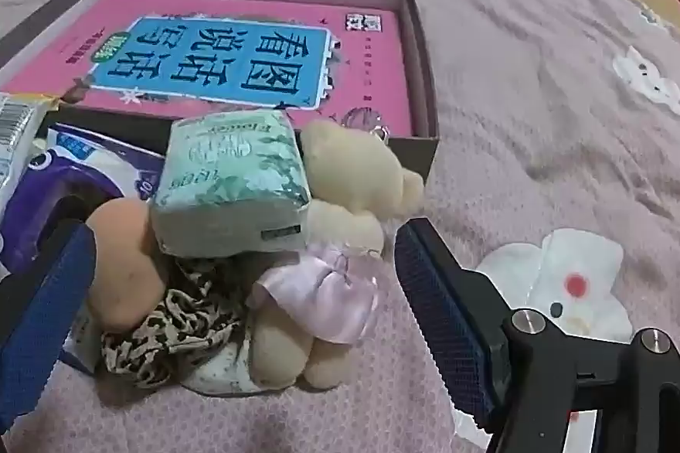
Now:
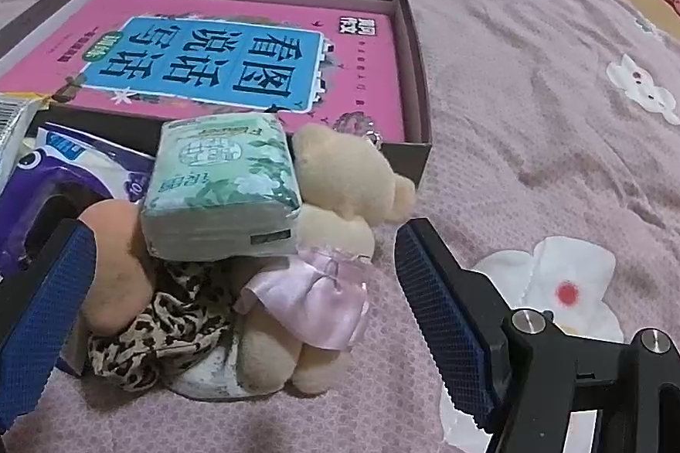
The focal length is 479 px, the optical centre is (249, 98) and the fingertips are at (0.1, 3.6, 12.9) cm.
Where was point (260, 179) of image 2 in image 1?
[270, 175]
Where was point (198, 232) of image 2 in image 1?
[210, 228]
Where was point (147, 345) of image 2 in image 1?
[159, 341]
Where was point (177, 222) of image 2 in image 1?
[188, 219]
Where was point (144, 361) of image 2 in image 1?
[157, 357]
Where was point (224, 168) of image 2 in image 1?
[234, 165]
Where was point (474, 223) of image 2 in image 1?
[481, 217]
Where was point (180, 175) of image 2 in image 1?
[190, 173]
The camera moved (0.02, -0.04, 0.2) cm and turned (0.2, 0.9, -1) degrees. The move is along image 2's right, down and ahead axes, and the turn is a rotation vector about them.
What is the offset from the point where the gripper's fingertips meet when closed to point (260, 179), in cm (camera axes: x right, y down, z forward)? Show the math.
Match in image 1: (270, 175)
Lens distortion: small
Without the rotation = (270, 175) rotated by (-0.2, -0.9, 1) degrees = (261, 177)
Disparity in y = 177 - 179 = -2 px, too small to triangulate
Depth: about 16.2 cm
Right of the camera = (x - centre x) * depth / focal length = (260 - 249) * 16.2 / 479 = 0.4 cm
Down from the camera = (y - centre y) * depth / focal length = (179 - 98) * 16.2 / 479 = 2.7 cm
Offset = (right, down, depth) - fingertips = (0.4, 2.7, 16.2) - (0.1, 3.6, 12.9) = (0.3, -0.9, 3.3) cm
If I closed now, would that point be between the fingertips? no
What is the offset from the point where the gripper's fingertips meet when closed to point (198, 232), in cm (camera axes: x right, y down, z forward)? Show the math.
Match in image 1: (210, 228)
Lens distortion: small
Without the rotation = (210, 228) rotated by (-0.2, -0.9, 1) degrees = (200, 229)
Disparity in y = 229 - 232 = -3 px, too small to triangulate
Depth: about 15.5 cm
Right of the camera: about -1.7 cm
Down from the camera: about 4.5 cm
Offset = (right, down, depth) - fingertips = (-1.7, 4.5, 15.5) - (0.1, 3.6, 12.9) = (-1.8, 0.9, 2.6) cm
If I closed now, would that point be between the fingertips? no
